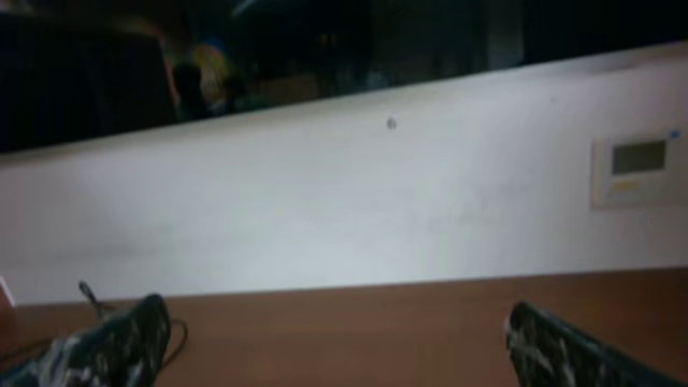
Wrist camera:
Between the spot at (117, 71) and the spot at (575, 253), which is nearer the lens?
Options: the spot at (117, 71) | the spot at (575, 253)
the spot at (575, 253)
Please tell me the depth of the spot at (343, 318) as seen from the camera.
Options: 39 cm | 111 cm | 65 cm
65 cm
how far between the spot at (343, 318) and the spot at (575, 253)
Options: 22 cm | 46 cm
46 cm
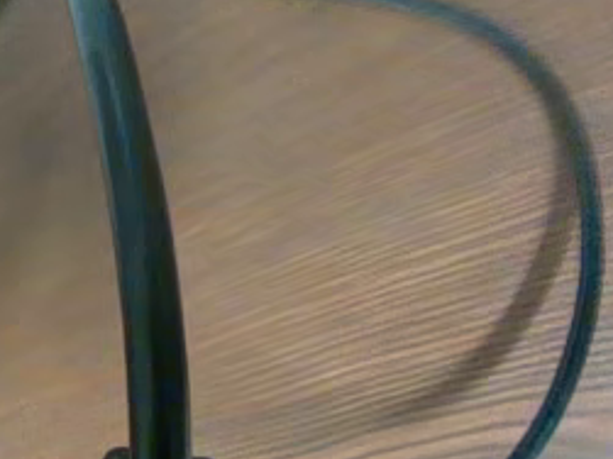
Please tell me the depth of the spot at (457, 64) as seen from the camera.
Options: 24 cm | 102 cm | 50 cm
24 cm
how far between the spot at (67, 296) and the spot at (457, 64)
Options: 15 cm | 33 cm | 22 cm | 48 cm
15 cm
